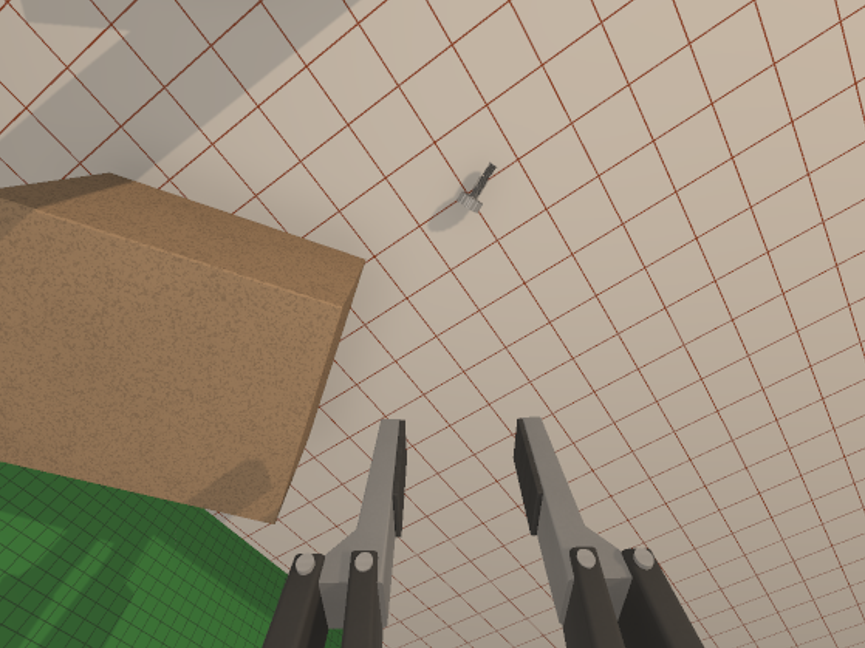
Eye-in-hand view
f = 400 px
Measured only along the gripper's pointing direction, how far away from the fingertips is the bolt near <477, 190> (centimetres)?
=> 11 cm or so.
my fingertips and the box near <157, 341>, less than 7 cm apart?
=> Nope
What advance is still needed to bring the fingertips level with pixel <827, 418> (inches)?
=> About 4 in.
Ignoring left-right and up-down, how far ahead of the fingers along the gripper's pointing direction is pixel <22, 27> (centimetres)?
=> 12 cm forward.
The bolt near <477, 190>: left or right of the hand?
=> My answer: right.
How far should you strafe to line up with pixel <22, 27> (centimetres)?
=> Something like 22 cm left.
